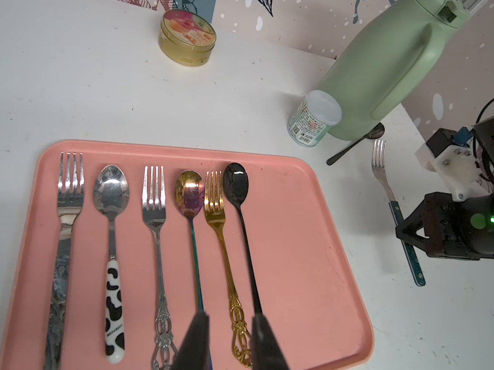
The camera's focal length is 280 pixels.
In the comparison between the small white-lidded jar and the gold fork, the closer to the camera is the gold fork.
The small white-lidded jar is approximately 0.06 meters in width.
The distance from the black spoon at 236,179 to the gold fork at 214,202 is 0.04 meters.
